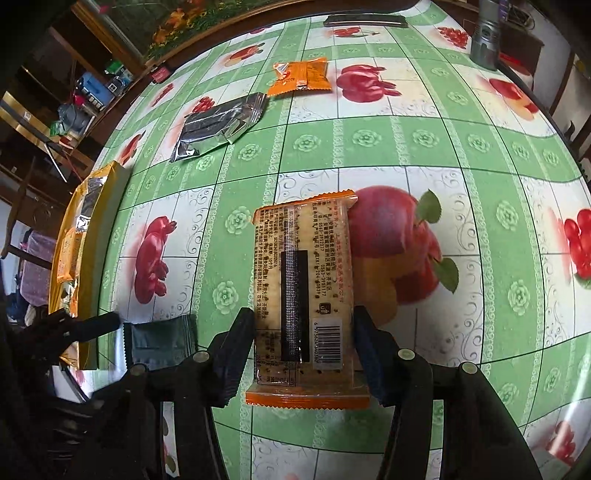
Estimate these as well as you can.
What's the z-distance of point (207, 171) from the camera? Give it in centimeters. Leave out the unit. 19
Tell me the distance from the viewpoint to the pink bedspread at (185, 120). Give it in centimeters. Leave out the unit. Can't see any pink bedspread
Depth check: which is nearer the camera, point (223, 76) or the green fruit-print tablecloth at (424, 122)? green fruit-print tablecloth at (424, 122)
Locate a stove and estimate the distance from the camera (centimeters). No stove in view
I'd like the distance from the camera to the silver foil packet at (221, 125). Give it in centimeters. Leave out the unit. 18
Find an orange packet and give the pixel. (301, 75)
